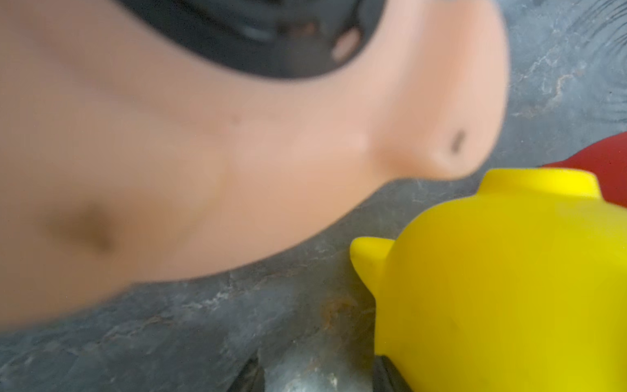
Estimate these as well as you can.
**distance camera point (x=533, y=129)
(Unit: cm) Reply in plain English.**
Roughly 23.9 cm from the viewpoint.

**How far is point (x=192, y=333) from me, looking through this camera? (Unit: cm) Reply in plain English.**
I'd say 10.1 cm.

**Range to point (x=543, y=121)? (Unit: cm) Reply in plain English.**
Roughly 25.0 cm.

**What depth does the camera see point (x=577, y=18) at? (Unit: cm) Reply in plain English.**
Looks like 32.9 cm.

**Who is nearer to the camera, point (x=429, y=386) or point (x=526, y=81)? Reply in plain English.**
It looks like point (x=429, y=386) is nearer.

